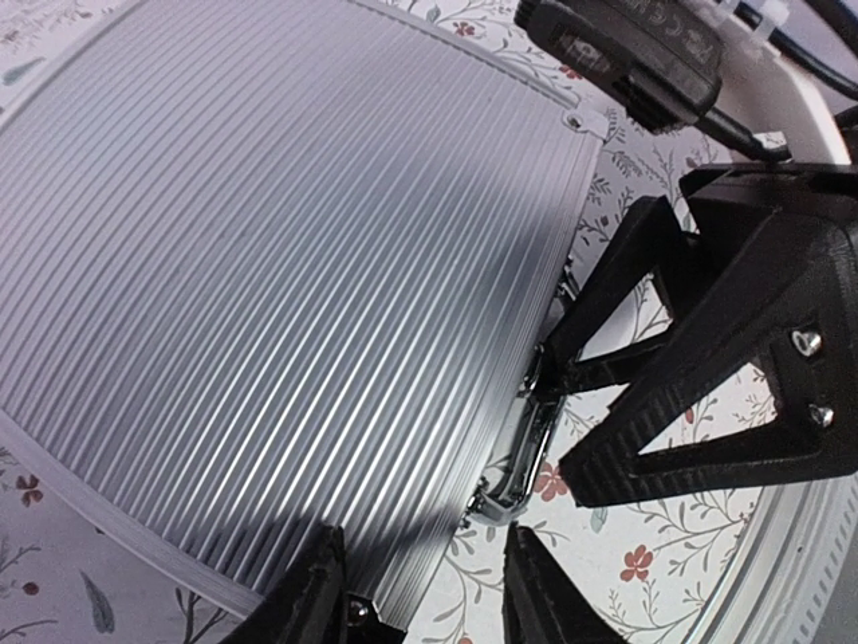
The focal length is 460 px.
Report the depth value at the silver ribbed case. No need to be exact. 11cm
